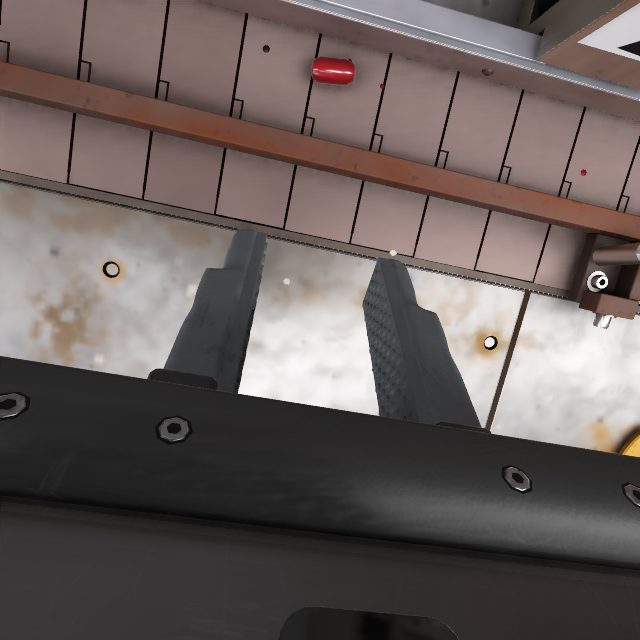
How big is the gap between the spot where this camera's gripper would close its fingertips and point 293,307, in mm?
101

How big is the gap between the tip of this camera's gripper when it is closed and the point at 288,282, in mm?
98

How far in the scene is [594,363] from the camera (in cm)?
27.7

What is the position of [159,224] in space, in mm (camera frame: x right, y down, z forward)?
(-87, -52, 235)

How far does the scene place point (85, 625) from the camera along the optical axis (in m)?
0.039

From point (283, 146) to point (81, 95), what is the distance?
94 mm

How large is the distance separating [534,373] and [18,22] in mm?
339

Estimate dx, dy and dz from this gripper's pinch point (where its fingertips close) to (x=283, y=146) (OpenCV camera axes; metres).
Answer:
(-0.017, -0.067, 0.060)

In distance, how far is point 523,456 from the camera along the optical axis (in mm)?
69

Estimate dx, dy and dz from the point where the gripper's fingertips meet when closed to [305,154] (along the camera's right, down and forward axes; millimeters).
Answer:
(-6, -64, 62)

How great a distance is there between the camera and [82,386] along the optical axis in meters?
0.061

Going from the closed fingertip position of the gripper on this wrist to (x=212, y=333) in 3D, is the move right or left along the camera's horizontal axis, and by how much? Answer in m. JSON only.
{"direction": "left", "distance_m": 0.022}

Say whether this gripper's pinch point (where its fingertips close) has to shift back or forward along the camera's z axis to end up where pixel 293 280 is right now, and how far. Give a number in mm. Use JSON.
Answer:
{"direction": "forward", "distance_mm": 97}

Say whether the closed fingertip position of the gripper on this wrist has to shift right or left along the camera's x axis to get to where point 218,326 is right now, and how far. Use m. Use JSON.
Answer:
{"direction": "left", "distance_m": 0.022}

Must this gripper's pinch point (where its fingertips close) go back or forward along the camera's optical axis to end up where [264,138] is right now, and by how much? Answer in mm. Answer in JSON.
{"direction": "forward", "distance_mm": 59}

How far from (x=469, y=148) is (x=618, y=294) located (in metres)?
0.119

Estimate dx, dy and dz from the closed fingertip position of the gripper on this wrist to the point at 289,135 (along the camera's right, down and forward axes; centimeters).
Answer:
(-1.4, -7.2, 5.9)

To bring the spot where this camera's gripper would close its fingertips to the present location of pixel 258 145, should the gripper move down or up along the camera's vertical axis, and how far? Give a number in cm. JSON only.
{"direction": "up", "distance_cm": 6.7}

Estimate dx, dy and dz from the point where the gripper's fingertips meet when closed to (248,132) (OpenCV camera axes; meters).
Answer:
(-0.033, -0.072, 0.057)

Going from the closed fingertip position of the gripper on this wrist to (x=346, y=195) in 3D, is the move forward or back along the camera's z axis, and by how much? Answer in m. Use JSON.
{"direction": "forward", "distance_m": 0.090}
